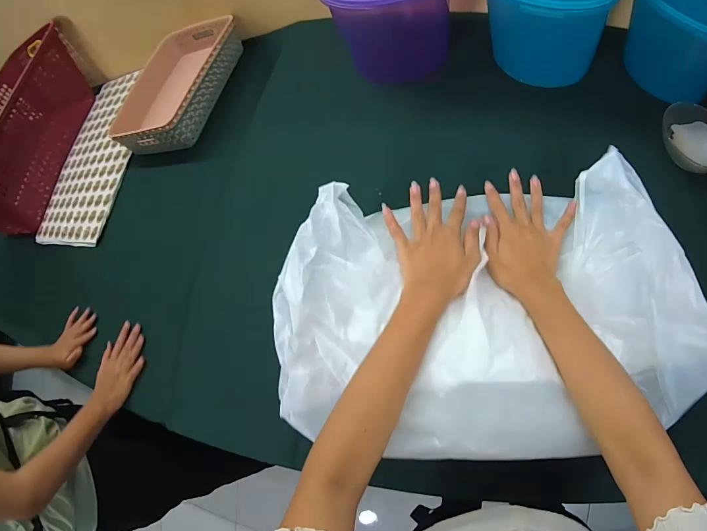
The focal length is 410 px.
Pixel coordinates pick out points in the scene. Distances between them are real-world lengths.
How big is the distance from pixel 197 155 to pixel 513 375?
0.649 metres

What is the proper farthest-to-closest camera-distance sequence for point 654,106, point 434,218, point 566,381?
point 654,106 > point 434,218 > point 566,381

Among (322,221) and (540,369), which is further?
(322,221)

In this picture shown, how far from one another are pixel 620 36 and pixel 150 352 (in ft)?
3.088

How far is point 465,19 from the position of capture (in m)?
0.614

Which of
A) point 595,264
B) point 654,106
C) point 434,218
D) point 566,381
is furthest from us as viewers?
point 654,106

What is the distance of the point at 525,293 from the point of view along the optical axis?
0.371 metres

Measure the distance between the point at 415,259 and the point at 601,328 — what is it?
0.203m

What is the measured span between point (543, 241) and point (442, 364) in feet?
0.576

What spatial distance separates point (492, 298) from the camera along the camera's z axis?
36.9 centimetres

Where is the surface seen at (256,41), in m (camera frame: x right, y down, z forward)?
(-0.246, -0.498, 0.806)

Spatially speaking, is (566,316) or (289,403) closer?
(566,316)

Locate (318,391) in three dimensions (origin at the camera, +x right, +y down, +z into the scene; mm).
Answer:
(-37, 122, 385)

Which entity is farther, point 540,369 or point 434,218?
point 434,218

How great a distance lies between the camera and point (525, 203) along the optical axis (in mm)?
426

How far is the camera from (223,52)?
75.1 cm

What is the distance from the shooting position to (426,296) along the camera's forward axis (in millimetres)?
370

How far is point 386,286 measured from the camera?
41.7 cm

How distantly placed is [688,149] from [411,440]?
530 millimetres

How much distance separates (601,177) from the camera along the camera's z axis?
371mm

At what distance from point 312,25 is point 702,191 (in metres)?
0.789

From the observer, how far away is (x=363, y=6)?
0.489 meters

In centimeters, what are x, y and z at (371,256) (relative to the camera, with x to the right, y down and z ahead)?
(1.9, -0.9, 42.4)
